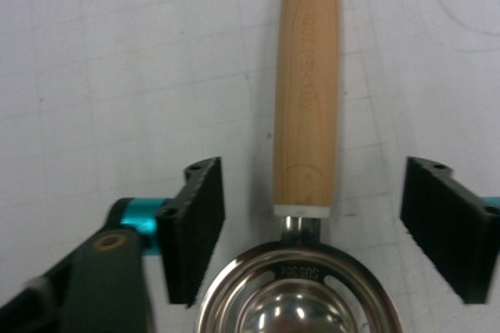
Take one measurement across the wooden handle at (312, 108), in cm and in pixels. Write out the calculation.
Physical size: about 2.1 cm
Opposite edges: (277, 107), (336, 109)
Apparent size = sqrt((336 - 277)^2 + (109 - 107)^2) = 59 px
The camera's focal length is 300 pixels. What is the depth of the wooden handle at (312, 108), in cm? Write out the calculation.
Depth = focal length * physical size / apparent size = 300 * 2.1 / 59 = 10.7 cm
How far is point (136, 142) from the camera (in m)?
0.128
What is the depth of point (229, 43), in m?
0.129
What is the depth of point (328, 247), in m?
0.104
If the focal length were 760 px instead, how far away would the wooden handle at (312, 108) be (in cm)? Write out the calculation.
Depth = focal length * physical size / apparent size = 760 * 2.1 / 59 = 27.1 cm
